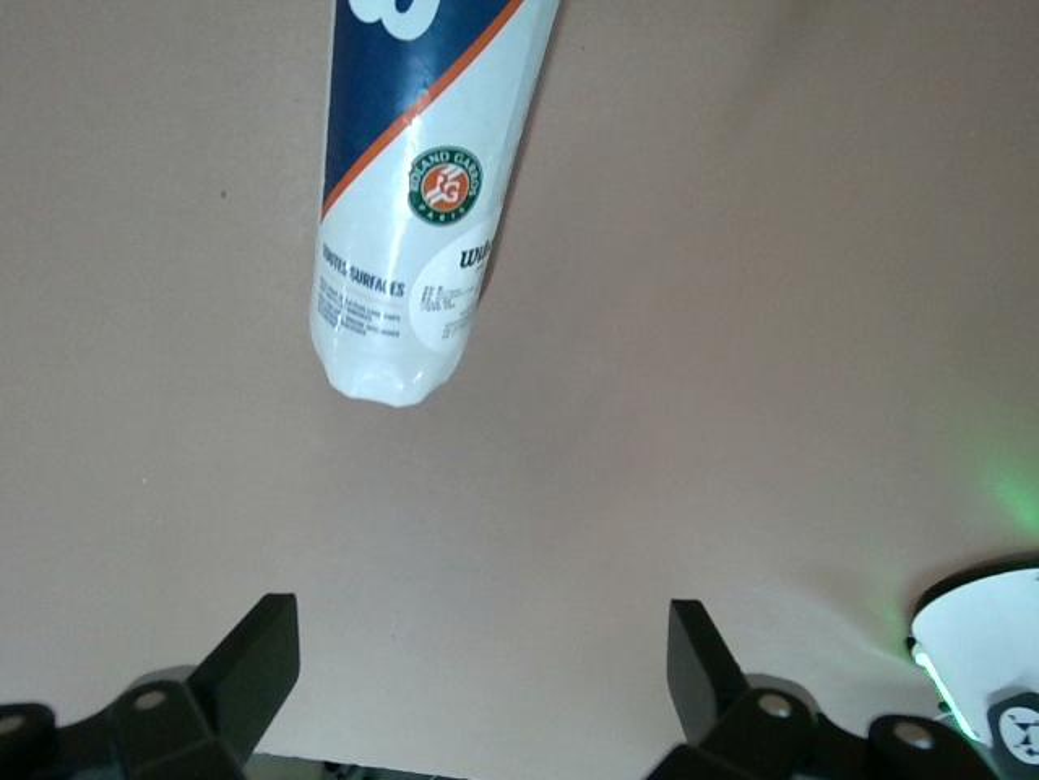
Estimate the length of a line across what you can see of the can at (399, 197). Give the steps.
Real size ≈ 6.8 cm
Opposite edges: (323, 191), (501, 205)
Size in pixels = √((501 - 323)² + (205 - 191)²) = 179 px
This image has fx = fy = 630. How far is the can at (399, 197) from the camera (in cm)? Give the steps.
Distance = focal length · real size / size in pixels = 630 · 6.8 / 179 = 23.9 cm
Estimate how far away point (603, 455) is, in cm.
42.6
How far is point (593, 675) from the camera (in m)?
0.66
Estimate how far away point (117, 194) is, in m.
0.30
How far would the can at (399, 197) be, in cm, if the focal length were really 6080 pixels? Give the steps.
Distance = focal length · real size / size in pixels = 6080 · 6.8 / 179 = 231.0 cm
